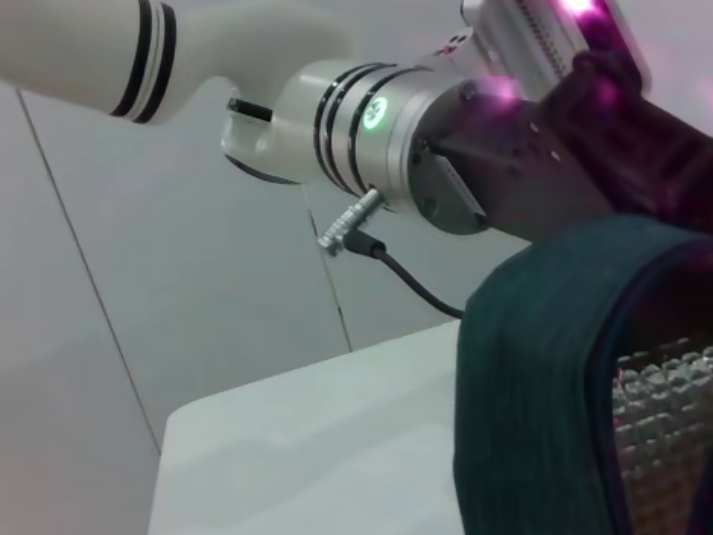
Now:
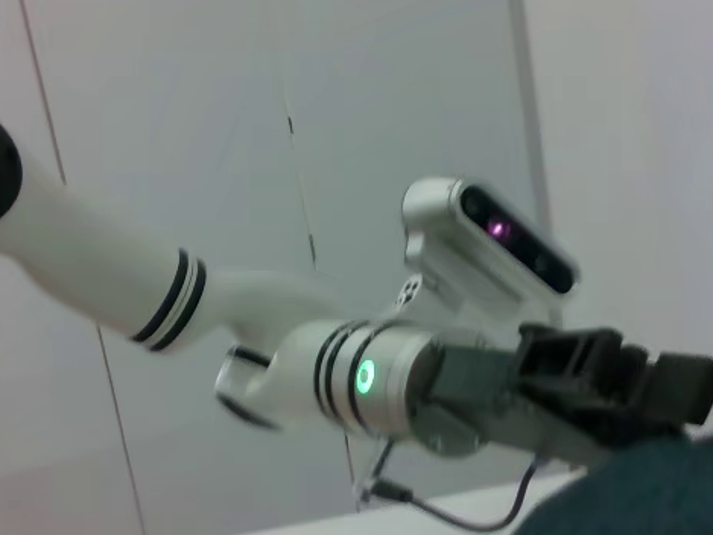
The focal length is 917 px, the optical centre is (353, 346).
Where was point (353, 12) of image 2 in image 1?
out of view
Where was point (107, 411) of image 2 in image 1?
[88, 298]
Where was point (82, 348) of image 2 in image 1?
[52, 237]
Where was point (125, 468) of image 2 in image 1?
[116, 355]
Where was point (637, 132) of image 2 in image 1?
out of view
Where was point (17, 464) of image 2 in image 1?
[6, 363]
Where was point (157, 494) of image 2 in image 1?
[152, 377]
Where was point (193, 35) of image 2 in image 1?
out of view
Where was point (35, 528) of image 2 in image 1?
[35, 424]
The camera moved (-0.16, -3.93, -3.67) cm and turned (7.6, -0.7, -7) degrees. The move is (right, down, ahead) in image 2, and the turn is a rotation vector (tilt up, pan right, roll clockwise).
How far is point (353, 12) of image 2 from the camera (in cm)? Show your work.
In image 1: out of view, so can't triangulate
Depth ~ 137.9 cm
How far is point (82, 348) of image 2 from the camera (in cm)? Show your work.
In image 1: (52, 237)
Lens distortion: small
Without the rotation = (52, 237) rotated by (-7.6, 0.7, 7) degrees = (75, 324)
Parallax in y = 324 - 348 = -24 px
Pixels from centre = 324 - 346 = -22 px
Depth = (focal length * move down - pixels from centre * move ahead) / parallax = (917 * (-3.93) - (-22) * (-3.67)) / (-24) = (-3603.81 - 80.74) / (-24) = -3684.55 / (-24) = 153.5 cm
